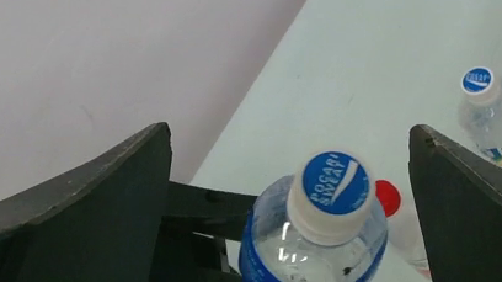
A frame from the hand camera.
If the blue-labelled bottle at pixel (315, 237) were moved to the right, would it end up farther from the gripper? Yes.
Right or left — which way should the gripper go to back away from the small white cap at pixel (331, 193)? Left.
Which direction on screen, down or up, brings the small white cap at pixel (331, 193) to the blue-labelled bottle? Down.
